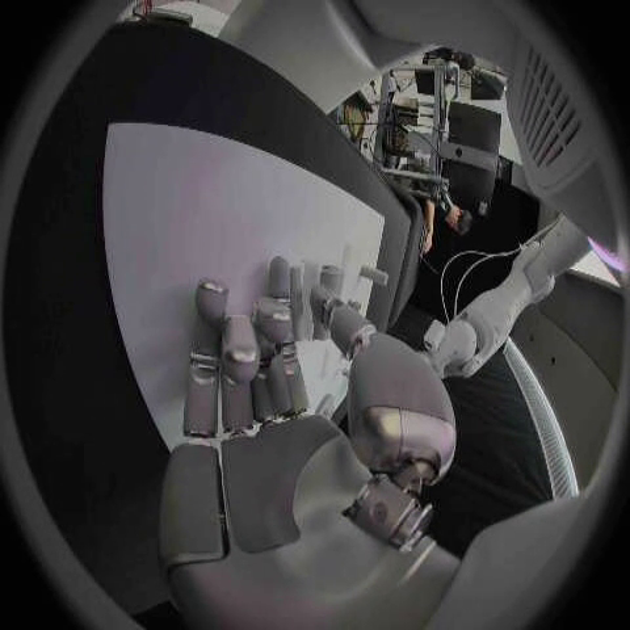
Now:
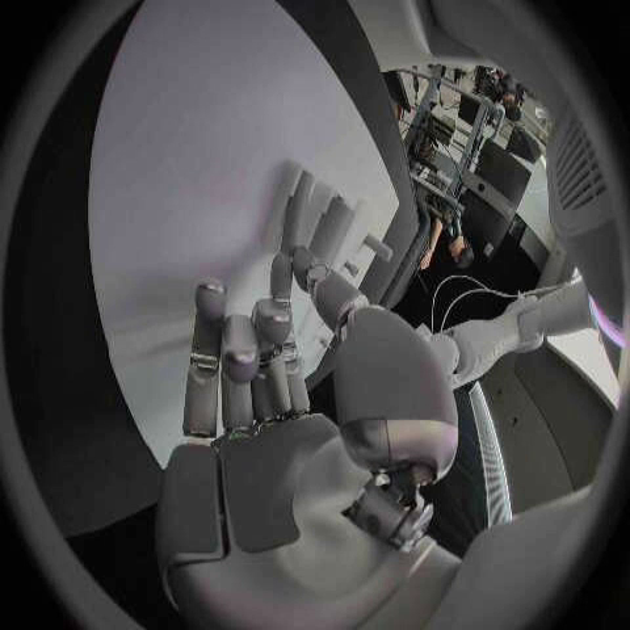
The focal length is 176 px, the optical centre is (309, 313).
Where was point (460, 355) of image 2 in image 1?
[477, 335]
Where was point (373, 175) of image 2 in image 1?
[351, 218]
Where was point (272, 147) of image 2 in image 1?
[259, 262]
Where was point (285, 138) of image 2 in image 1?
[267, 248]
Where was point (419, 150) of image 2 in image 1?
[391, 143]
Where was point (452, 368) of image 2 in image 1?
[472, 350]
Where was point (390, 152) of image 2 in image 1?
[361, 185]
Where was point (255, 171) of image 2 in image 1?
[251, 287]
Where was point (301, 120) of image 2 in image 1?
[275, 224]
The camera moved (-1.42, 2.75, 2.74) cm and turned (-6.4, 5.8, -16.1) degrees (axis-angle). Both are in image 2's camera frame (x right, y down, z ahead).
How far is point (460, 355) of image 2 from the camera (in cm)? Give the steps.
In image 1: (477, 335)
Lens distortion: too large to triangulate
Depth by eye ≈ 32.8 cm
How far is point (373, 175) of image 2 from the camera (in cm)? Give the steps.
In image 1: (351, 218)
Lens distortion: too large to triangulate
Depth by eye ≈ 17.9 cm
